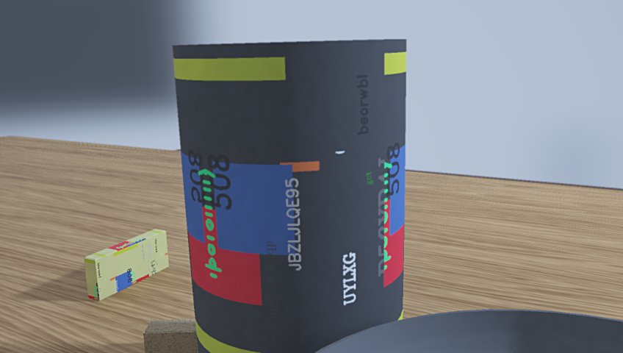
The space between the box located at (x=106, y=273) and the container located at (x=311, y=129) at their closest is 14.6 centimeters.
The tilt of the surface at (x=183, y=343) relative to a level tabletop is 90 degrees.
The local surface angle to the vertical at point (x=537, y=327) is 14 degrees.
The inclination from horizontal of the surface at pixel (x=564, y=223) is 0 degrees.
